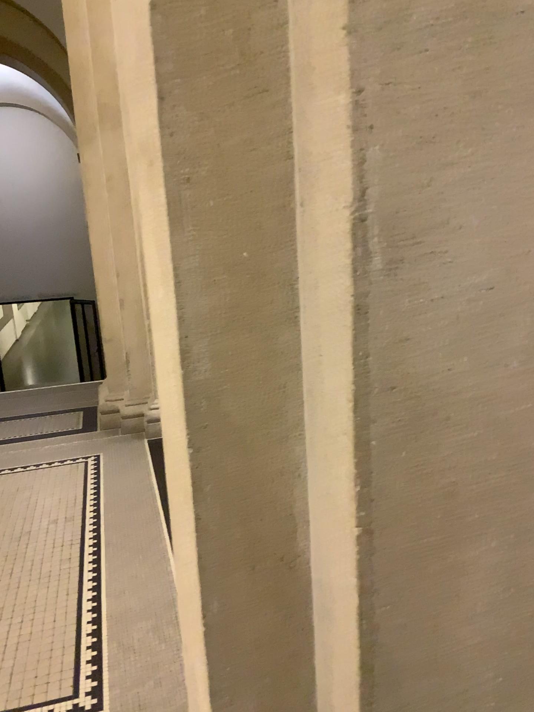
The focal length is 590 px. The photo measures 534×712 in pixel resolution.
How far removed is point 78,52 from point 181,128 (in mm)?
4206

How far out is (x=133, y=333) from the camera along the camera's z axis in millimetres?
4594

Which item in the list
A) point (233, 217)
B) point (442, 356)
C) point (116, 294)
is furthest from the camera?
point (116, 294)

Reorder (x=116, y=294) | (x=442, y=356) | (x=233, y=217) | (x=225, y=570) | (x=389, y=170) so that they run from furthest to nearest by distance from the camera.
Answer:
(x=116, y=294) → (x=225, y=570) → (x=233, y=217) → (x=442, y=356) → (x=389, y=170)

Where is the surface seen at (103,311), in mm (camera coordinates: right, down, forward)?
(-1300, -293, 4703)

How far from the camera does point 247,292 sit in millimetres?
841

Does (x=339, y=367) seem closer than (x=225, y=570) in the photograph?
Yes

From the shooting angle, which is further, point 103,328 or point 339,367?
point 103,328

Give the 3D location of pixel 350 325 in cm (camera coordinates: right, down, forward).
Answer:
(10, -3, 71)

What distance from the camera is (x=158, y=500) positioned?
11.2 feet

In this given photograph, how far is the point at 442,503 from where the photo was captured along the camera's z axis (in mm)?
790

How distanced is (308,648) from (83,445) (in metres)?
3.65

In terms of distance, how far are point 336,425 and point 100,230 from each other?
4072mm

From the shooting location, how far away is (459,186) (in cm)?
70

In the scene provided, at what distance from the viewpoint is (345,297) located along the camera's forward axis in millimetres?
716

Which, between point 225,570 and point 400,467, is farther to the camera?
point 225,570

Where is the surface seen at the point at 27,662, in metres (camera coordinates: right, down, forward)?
(-0.89, 1.17, 2.19)

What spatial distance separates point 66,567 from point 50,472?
124cm

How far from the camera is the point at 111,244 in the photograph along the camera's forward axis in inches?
177

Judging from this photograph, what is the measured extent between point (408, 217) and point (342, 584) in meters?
0.51

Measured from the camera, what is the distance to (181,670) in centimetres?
206

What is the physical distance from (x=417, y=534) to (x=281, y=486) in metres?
0.23

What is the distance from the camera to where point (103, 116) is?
4.32 meters
